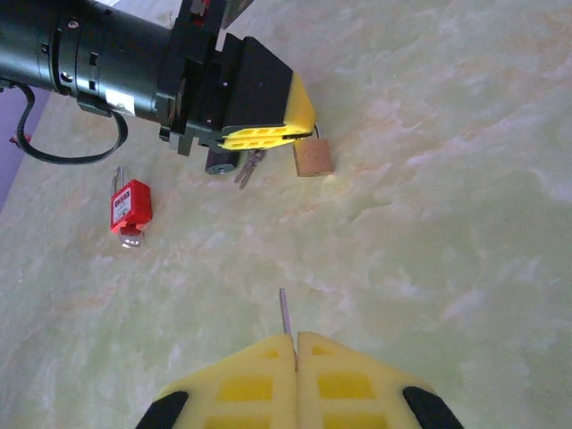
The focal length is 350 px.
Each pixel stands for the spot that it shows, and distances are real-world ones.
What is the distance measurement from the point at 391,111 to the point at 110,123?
40.7cm

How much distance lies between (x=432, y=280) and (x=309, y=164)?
10.9 cm

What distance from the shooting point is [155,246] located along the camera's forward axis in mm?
328

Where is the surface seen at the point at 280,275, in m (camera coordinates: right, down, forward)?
(-0.006, 0.042, 0.240)

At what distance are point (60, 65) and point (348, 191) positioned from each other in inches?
7.12

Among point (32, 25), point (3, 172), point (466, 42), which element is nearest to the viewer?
point (32, 25)

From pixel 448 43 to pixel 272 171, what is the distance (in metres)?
0.152

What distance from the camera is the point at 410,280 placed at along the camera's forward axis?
0.192m

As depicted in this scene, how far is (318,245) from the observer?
0.232 metres

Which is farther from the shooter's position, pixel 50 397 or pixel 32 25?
pixel 50 397

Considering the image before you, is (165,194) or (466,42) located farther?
(165,194)

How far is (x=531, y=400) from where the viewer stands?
147 mm

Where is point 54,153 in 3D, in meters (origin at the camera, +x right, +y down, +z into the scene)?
(-0.382, -0.101, 0.563)

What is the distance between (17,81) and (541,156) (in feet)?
0.950

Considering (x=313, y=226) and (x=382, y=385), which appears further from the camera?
(x=313, y=226)

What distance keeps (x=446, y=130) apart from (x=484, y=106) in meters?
0.024

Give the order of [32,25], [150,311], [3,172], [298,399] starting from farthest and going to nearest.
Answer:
[3,172]
[150,311]
[32,25]
[298,399]

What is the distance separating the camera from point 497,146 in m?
0.191

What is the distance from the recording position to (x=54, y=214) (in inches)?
18.89

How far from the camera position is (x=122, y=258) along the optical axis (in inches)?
13.81

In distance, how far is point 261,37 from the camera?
35.4 cm

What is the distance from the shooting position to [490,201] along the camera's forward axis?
0.183 m

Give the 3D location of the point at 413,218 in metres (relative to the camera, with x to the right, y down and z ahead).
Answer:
(0.073, 0.002, 0.203)
